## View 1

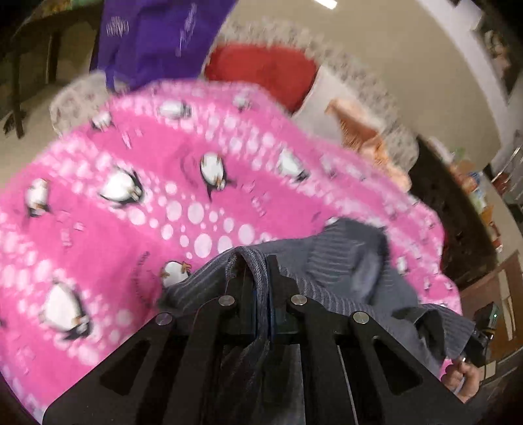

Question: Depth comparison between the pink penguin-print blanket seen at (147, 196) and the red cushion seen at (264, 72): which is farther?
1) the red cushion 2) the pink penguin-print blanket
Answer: 1

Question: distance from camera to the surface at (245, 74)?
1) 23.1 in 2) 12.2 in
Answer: 1

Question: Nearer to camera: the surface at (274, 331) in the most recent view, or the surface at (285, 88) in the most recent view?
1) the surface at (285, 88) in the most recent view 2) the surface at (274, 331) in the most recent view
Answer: 2

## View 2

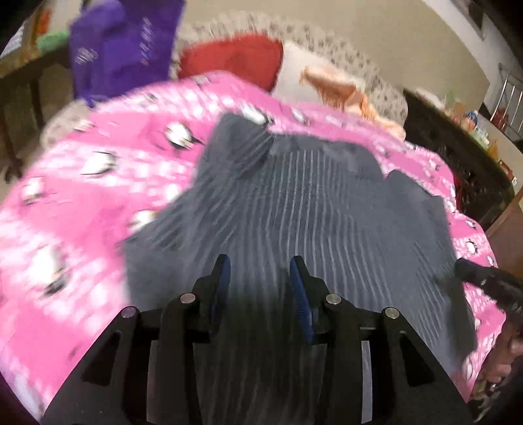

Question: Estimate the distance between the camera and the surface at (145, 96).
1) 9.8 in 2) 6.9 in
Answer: 1

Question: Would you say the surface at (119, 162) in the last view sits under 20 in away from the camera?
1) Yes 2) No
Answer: 1

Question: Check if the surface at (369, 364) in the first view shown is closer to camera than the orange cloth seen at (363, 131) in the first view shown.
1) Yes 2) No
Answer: 1

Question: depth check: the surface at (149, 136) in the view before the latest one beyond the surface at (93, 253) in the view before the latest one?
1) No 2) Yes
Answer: 2

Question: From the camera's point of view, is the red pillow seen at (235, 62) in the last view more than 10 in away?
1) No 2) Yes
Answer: 2

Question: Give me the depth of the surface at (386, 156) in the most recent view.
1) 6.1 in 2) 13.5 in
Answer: 2

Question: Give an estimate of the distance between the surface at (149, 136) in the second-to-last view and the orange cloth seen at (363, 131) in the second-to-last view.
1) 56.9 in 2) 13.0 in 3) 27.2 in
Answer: 3

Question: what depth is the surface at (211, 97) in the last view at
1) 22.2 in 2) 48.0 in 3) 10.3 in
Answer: 3

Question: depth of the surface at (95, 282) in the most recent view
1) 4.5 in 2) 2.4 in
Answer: 1

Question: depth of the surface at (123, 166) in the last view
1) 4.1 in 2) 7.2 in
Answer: 2

